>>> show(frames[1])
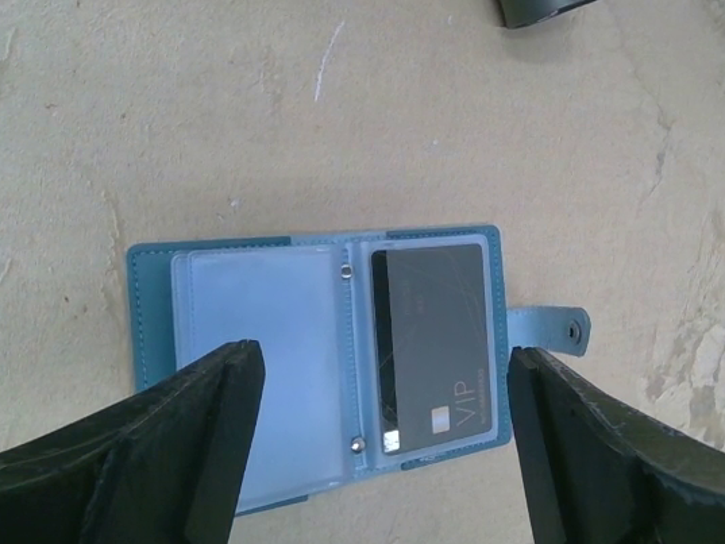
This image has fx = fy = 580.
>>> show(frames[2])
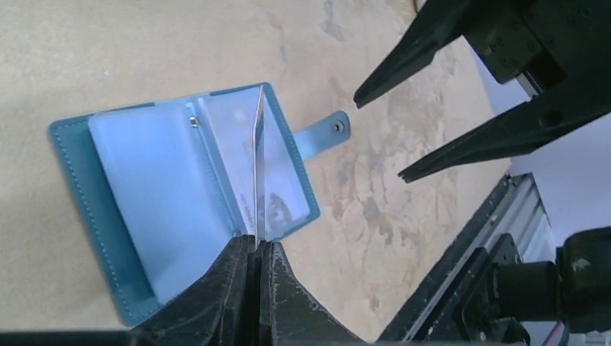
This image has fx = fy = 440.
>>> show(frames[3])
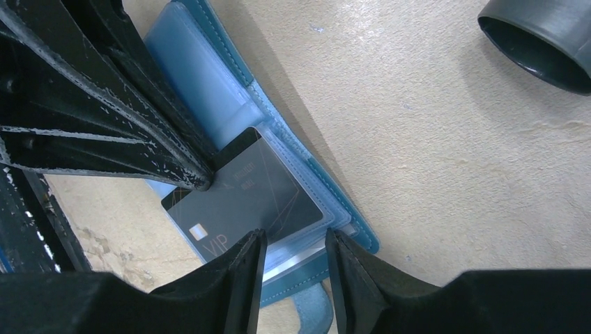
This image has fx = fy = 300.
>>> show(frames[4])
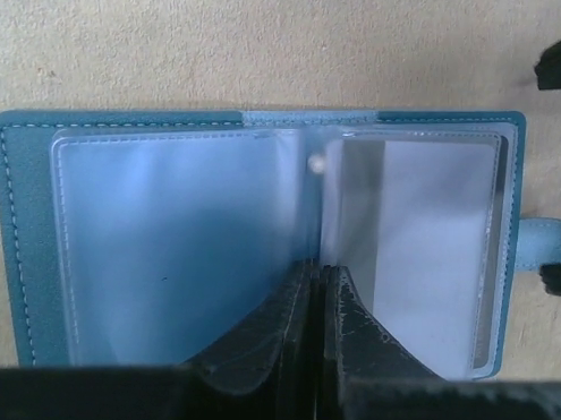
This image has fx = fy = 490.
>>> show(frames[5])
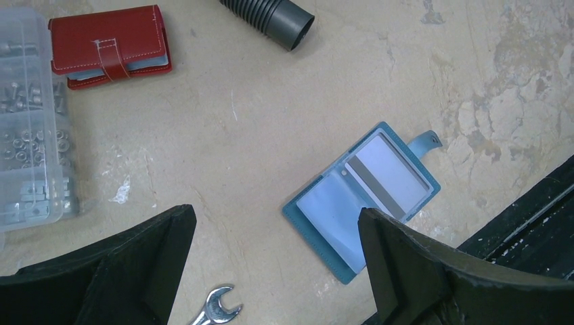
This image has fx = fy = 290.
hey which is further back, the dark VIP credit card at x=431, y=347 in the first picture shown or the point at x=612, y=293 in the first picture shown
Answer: the point at x=612, y=293 in the first picture shown
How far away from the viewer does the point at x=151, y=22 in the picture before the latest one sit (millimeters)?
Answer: 127 mm
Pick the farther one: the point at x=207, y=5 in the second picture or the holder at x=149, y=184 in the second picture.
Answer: the point at x=207, y=5 in the second picture
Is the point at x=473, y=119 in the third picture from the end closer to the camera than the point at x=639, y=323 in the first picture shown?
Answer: yep
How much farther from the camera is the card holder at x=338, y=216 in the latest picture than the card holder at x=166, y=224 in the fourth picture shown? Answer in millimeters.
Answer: 171 mm
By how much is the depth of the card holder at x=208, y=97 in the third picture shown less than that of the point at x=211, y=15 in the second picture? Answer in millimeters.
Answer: 146 mm
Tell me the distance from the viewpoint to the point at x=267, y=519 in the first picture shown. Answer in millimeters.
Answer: 235 mm
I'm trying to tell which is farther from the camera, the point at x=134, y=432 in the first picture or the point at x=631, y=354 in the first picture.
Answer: the point at x=631, y=354 in the first picture
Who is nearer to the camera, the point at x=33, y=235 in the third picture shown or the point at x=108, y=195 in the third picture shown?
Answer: the point at x=108, y=195 in the third picture shown
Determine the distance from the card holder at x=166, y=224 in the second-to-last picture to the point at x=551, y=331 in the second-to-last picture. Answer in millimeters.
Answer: 166 mm
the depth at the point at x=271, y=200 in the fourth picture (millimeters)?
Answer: 141 mm
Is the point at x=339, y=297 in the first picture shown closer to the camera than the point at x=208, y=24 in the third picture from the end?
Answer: nope
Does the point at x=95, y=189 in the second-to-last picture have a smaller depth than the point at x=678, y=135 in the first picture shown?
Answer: yep
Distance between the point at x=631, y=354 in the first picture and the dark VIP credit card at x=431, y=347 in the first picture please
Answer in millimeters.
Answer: 137 mm
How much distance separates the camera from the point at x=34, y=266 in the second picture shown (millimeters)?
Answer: 179 mm
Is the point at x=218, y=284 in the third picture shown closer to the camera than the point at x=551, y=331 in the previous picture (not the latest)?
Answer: yep
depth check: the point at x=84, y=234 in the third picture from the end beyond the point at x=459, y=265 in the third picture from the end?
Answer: yep
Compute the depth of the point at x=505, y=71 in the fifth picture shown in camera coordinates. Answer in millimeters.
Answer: 379 mm
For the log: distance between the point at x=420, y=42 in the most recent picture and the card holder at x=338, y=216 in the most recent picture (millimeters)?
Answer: 247 mm
